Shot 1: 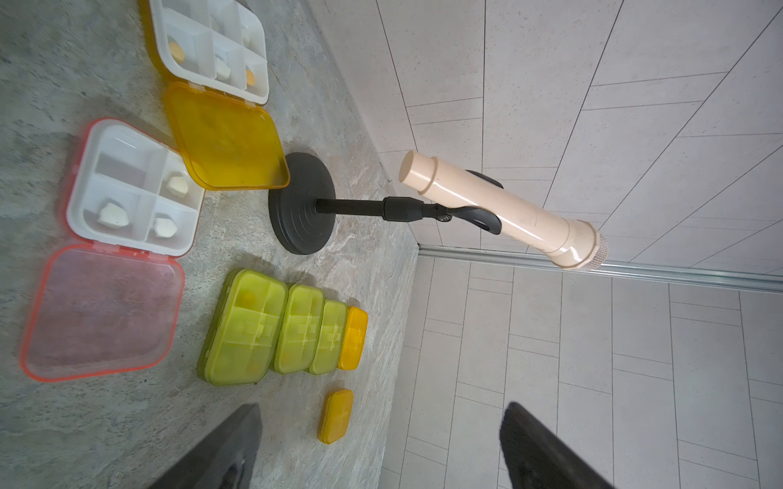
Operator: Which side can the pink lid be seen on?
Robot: left
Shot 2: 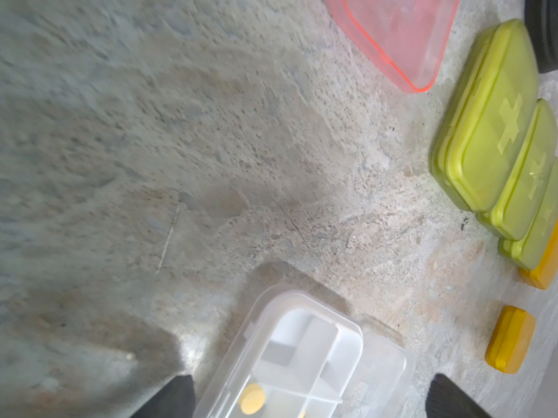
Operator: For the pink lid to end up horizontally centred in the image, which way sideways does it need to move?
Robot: left
